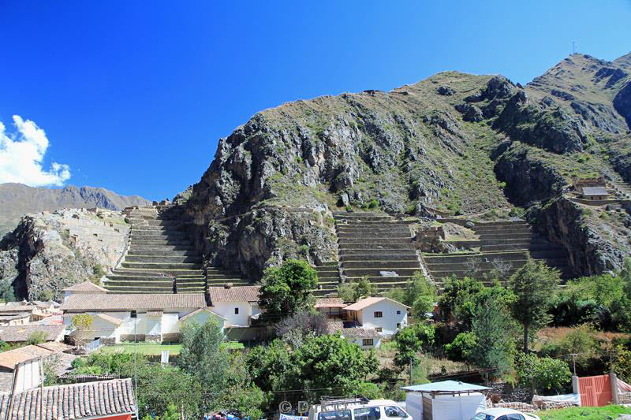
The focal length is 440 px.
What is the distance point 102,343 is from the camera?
41656 millimetres

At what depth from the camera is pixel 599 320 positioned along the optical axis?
3244cm

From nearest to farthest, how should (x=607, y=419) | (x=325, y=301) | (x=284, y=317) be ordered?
(x=607, y=419) → (x=284, y=317) → (x=325, y=301)

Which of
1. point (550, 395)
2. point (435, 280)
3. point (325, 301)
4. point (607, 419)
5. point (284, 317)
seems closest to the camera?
point (607, 419)

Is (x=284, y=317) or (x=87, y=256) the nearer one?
(x=284, y=317)

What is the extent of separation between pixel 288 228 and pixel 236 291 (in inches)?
1024

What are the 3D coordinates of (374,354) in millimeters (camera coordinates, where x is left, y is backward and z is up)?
(-4067, -30750, -10044)

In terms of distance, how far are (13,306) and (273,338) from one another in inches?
1546

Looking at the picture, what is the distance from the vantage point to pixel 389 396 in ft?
84.0

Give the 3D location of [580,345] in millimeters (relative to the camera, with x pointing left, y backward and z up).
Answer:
(-16269, -27234, -8316)

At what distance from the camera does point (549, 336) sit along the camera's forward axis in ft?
110

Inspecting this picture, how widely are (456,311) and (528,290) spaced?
679 centimetres

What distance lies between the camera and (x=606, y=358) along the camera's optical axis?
86.6ft

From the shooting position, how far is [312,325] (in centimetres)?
3728

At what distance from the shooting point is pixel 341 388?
2527 cm

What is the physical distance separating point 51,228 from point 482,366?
251ft

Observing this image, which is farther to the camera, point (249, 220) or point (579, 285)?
point (249, 220)

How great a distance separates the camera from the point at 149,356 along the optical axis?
3319 cm

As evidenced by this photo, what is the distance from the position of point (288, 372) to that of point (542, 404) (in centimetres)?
1366

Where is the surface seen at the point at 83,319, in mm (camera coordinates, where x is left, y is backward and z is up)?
(21272, -40688, -10040)

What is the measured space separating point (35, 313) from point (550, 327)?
5536 centimetres

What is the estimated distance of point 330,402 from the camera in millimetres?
15555

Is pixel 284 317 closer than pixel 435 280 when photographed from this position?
Yes
